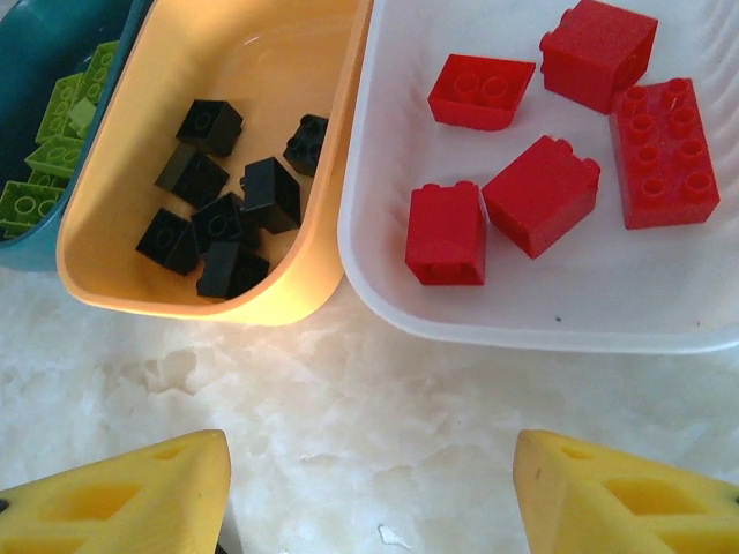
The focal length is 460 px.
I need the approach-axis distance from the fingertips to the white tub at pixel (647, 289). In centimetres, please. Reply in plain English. The axial distance from the jaws to the white tub at pixel (647, 289) is 10.7 cm.
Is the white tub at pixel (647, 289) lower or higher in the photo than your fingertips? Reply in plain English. The white tub at pixel (647, 289) is higher in the photo.
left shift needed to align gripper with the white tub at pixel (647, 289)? nope
